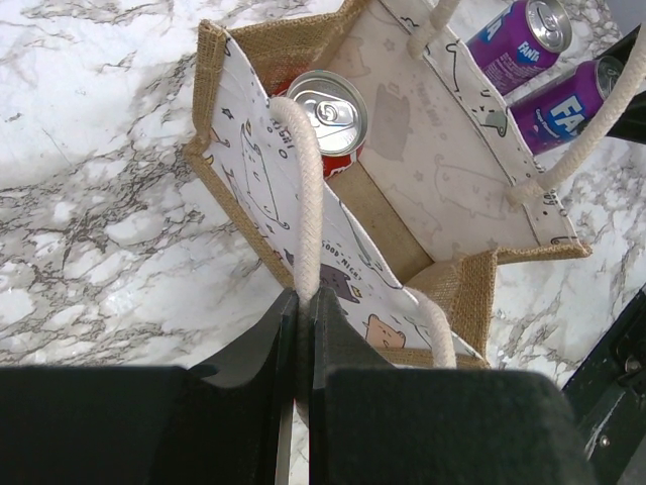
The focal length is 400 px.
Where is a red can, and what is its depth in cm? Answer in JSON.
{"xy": [333, 103], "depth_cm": 23.7}
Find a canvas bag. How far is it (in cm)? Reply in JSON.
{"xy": [281, 50], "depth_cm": 20.9}
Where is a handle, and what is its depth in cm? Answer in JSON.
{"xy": [532, 187], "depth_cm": 23.6}
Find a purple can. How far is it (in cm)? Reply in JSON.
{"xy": [521, 42], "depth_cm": 33.0}
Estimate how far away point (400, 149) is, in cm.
32.2
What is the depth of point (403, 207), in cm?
36.2
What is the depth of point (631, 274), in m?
0.510
